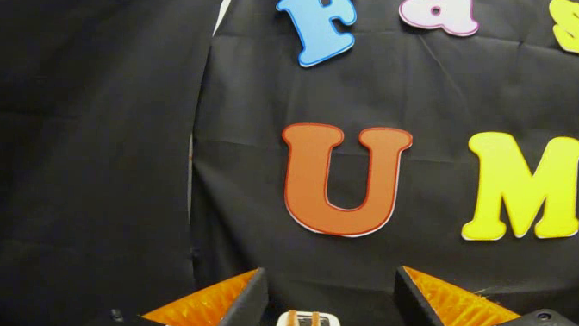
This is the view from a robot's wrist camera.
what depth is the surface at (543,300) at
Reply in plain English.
Somewhere near 0.376 meters.
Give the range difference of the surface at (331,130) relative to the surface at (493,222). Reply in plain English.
By about 0.188 meters.
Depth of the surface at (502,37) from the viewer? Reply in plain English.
0.503 meters from the camera.
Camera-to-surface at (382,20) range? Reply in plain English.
It's roughly 0.655 meters from the lens.
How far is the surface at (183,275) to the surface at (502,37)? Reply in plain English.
Close to 1.173 meters.
